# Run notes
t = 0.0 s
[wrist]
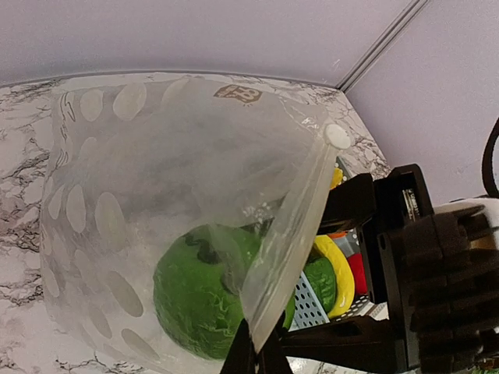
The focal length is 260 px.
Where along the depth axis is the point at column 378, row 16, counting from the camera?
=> Depth: 58.1 cm.
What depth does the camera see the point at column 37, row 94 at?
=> It's roughly 34.8 cm from the lens.
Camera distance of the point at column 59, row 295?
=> 25.0 cm.
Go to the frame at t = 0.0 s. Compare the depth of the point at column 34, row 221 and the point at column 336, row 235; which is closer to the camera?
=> Should be the point at column 34, row 221.
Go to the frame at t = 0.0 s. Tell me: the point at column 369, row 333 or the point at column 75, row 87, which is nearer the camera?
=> The point at column 369, row 333 is closer to the camera.
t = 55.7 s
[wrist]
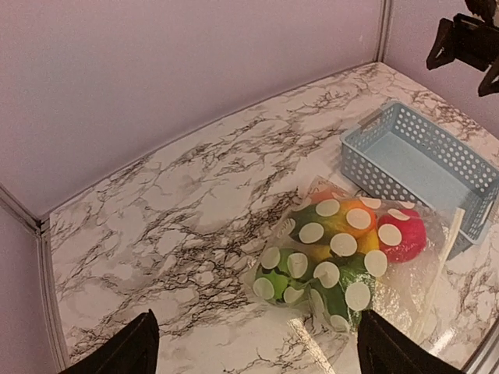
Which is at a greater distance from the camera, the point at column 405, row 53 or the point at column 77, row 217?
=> The point at column 405, row 53, it's more distant.
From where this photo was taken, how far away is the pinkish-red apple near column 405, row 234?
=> Close to 27.0 cm.
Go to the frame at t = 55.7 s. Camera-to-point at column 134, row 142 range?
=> Depth: 56.4 cm.
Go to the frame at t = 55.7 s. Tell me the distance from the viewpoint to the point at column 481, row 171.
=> The depth is 38.5 cm.
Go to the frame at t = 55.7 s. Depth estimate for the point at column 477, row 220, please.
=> Roughly 35.7 cm.
